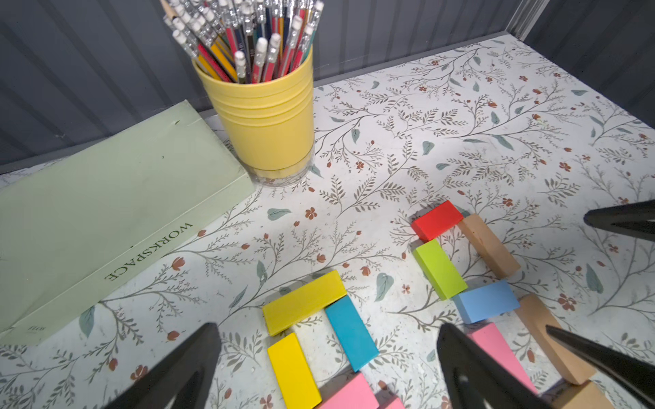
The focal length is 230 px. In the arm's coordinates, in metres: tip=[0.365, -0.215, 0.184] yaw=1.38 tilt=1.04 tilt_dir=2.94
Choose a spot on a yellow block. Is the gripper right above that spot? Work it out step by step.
Yellow block: at (302, 300)
Going straight down, the gripper lands at: (323, 349)
Gap right in the image ≈ -0.022 m
Gap up in the image ≈ 0.042 m
Image right, in the arm's axes = (cos(yaw), sin(yaw)) = (cos(1.38), sin(1.38)) = (0.190, 0.982)
Image up, in the arm's axes = (-sin(yaw), cos(yaw)) = (-0.982, 0.190)
Move = gap right * image right + gap up * image up = -0.022 * (0.190, 0.982) + 0.042 * (-0.982, 0.190) = (-0.045, -0.014) m
New position = tip + move = (0.365, -0.215) + (-0.045, -0.014) = (0.320, -0.229) m
Distance to move = sqrt((-0.045)^2 + (-0.014)^2) = 0.047 m
Lined up (within 0.02 m)? 0.047 >= 0.02, so no
